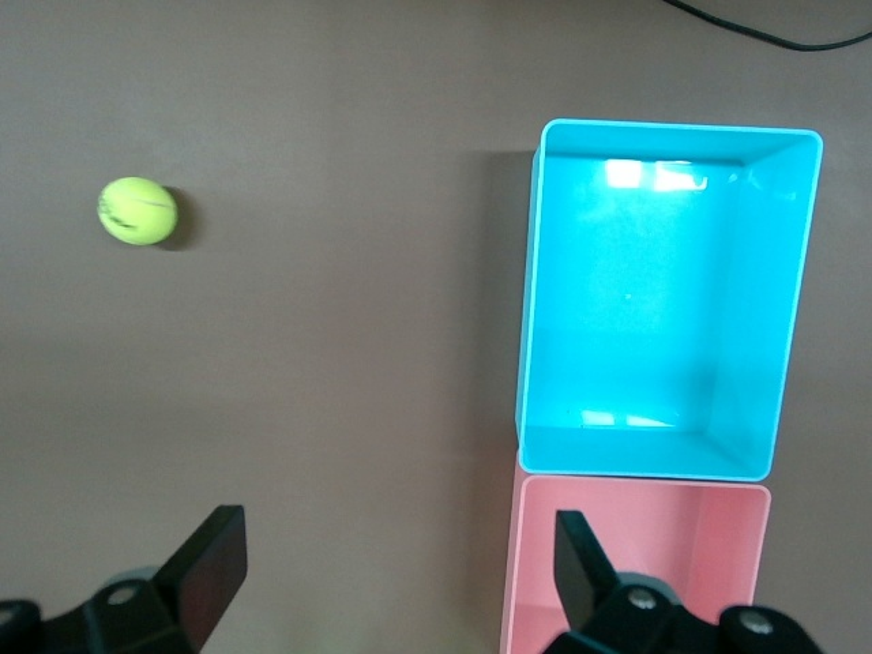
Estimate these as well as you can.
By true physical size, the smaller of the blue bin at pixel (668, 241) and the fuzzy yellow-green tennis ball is the fuzzy yellow-green tennis ball.
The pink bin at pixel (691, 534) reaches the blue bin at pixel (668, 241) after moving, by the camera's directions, 5.1 centimetres left, 33.3 centimetres up and 5.3 centimetres back.
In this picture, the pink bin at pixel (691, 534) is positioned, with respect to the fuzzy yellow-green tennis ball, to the right.
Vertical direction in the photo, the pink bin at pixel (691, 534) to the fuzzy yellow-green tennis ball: up.
